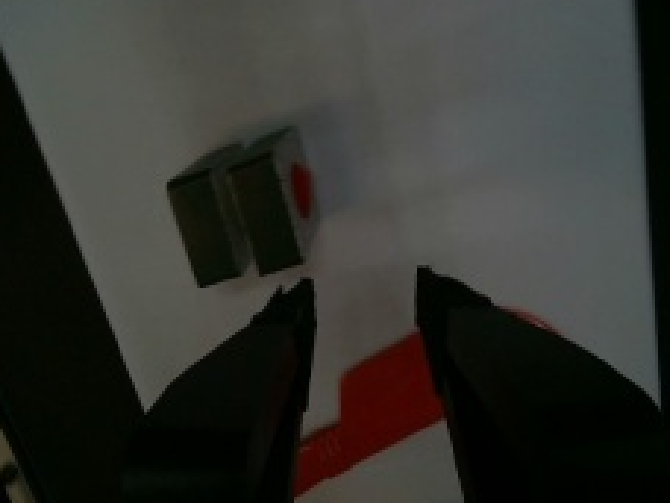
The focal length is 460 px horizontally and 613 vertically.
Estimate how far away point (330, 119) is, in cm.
20.2
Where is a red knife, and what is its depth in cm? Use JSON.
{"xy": [409, 401], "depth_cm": 23.6}
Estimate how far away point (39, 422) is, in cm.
28.0
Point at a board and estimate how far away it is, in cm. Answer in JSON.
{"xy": [436, 42], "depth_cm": 18.7}
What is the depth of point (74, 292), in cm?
24.7
